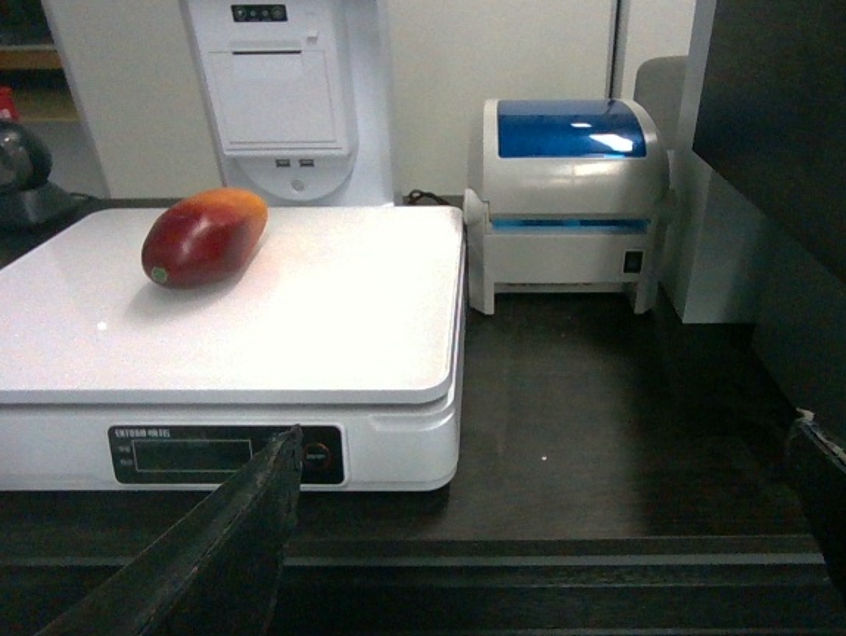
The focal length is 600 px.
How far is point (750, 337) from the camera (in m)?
0.531
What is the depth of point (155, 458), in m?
0.332
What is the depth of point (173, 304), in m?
0.404
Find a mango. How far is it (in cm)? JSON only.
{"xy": [201, 241], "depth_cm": 39.2}
